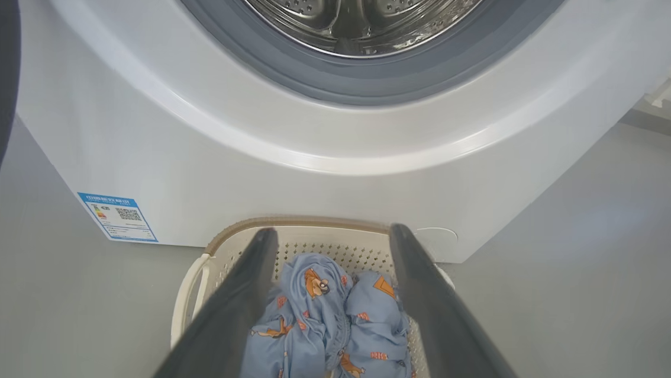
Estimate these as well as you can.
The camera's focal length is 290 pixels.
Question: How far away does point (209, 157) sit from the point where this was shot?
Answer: 0.301 meters

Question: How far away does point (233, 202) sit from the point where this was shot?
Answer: 0.362 meters

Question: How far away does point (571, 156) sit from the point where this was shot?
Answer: 0.320 meters

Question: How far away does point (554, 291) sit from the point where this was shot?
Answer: 0.551 meters

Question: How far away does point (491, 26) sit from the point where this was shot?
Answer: 0.242 meters

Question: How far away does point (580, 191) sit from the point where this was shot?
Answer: 0.783 meters

